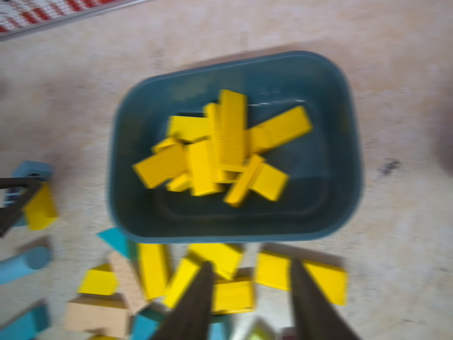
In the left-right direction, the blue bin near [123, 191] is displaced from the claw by 138 mm to the left.
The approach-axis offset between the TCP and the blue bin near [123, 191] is 110 mm.
